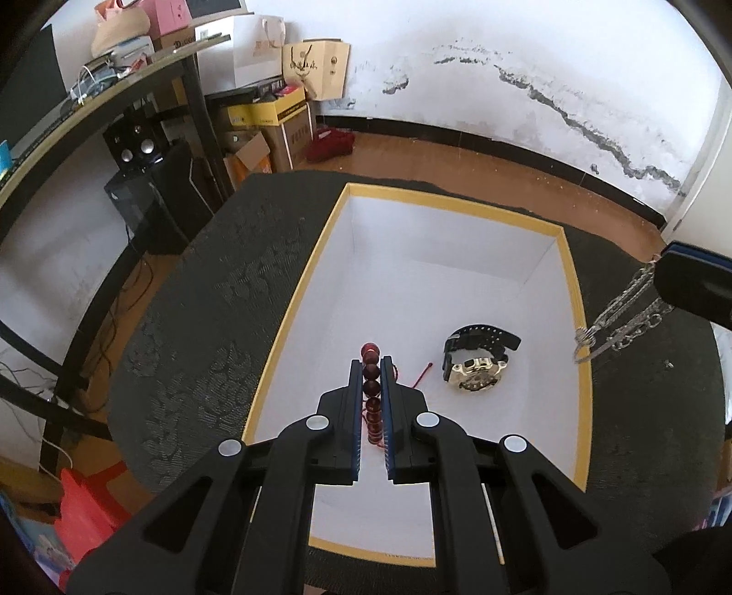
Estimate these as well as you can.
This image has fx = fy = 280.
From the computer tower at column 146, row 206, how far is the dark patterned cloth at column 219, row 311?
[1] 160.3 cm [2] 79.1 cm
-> [2]
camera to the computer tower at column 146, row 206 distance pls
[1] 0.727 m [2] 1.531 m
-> [1]
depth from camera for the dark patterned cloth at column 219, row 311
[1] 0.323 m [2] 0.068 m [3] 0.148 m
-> [1]
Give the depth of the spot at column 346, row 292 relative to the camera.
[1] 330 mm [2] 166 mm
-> [1]
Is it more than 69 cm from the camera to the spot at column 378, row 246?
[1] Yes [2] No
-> [2]
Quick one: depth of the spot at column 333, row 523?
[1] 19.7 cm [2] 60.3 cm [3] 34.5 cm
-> [1]
